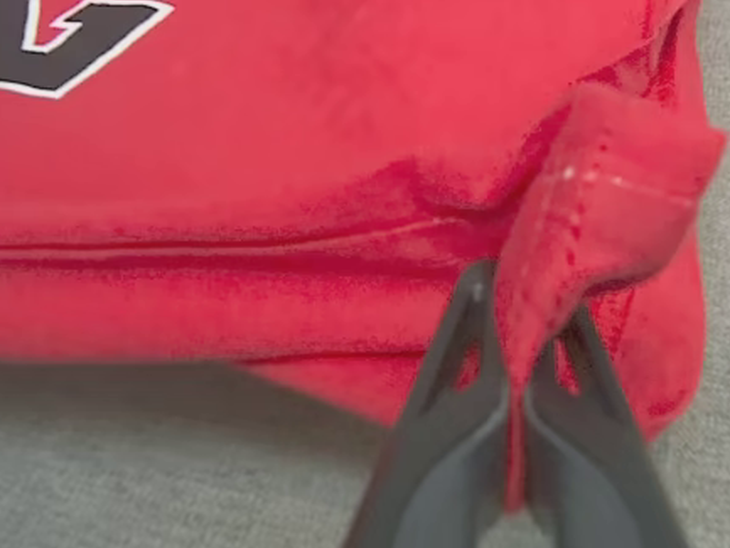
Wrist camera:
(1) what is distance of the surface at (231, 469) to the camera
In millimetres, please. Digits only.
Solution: 154
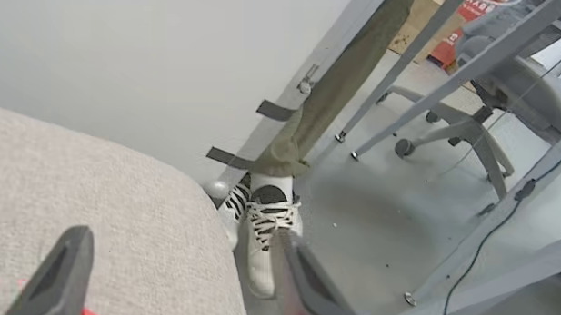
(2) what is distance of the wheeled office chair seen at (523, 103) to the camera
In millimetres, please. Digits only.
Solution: 1684
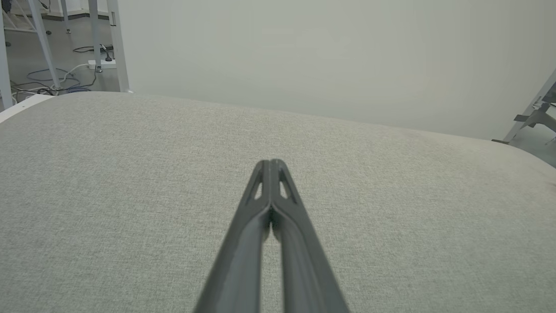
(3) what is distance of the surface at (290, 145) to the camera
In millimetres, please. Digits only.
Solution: 374
